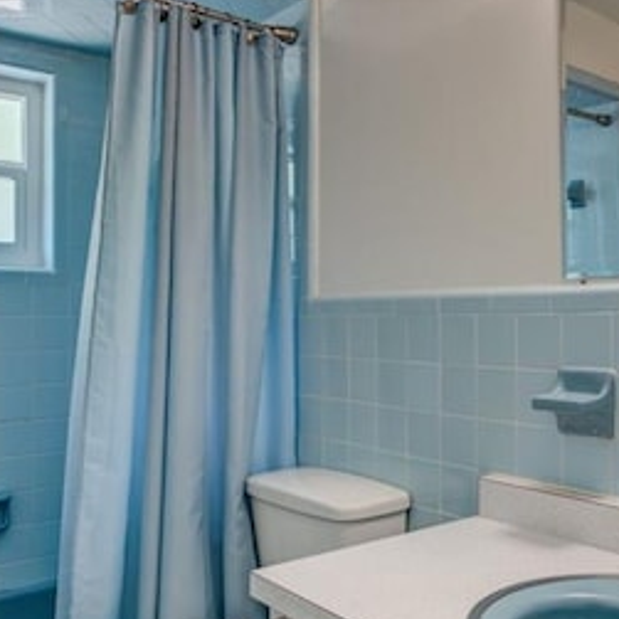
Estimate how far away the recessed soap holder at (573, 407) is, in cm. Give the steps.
Opposite edges: (531, 402), (615, 402)
Actual span ~ 14.7 cm
Span in the image = 615 - 531 = 84 px
Focal length ~ 710 px
Distance from the camera = focal length * actual span / span in the image = 710 * 14.7 / 84 = 124.2 cm
